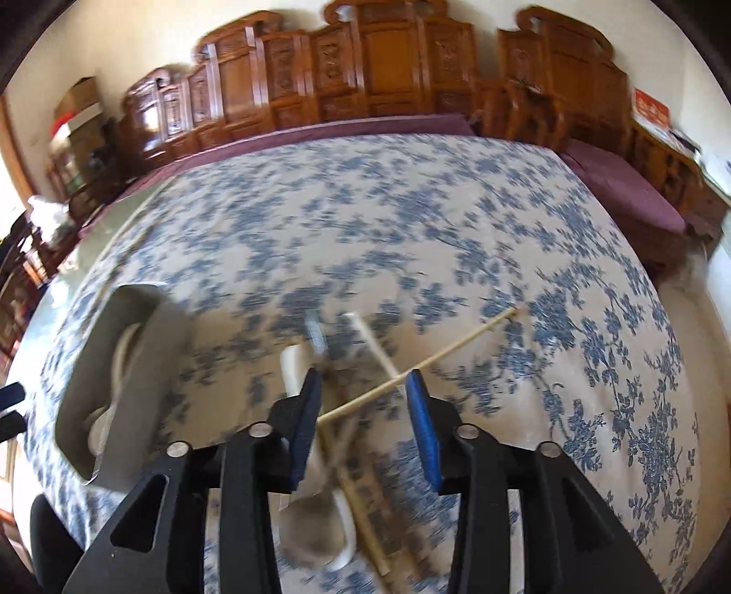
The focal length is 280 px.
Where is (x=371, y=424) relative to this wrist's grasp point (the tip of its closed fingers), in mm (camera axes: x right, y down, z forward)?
(4, 44, 55)

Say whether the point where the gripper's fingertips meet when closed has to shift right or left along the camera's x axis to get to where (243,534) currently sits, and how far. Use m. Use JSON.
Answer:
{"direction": "left", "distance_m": 0.026}

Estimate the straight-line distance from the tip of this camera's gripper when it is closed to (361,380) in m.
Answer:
0.078

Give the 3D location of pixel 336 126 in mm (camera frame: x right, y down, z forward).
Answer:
(-107, -714, 935)

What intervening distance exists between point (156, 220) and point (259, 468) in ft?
1.955

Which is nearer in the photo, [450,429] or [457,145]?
[450,429]

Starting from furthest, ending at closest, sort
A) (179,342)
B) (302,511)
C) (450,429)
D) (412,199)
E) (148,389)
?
(412,199), (179,342), (148,389), (302,511), (450,429)

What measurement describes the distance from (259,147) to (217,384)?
1.046 meters

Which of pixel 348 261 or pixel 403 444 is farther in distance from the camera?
pixel 348 261

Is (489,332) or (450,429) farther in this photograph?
(489,332)

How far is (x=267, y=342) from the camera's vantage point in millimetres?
235

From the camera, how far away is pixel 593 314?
0.682 ft

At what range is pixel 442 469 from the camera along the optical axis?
0.064 metres

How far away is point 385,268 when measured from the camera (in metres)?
0.272

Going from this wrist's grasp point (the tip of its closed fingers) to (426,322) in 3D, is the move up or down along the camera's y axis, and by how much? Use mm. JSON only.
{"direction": "up", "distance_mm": 25}

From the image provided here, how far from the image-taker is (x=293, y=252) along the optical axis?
0.994ft

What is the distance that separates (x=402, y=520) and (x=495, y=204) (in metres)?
0.360

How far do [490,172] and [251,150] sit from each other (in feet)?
3.119

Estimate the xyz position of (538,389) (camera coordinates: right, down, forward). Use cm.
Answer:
(13.4, 6.2, 17.9)

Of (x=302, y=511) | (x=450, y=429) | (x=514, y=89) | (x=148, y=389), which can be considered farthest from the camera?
(x=514, y=89)

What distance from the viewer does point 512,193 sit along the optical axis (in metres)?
0.340

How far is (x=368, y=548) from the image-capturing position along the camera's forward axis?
129mm

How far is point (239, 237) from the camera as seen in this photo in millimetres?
335

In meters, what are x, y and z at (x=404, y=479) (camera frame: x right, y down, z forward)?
(0.026, 0.111, 0.157)

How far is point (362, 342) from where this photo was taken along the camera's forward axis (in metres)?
0.226

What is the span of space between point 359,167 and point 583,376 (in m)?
0.421

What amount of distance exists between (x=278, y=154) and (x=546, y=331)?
0.586 metres
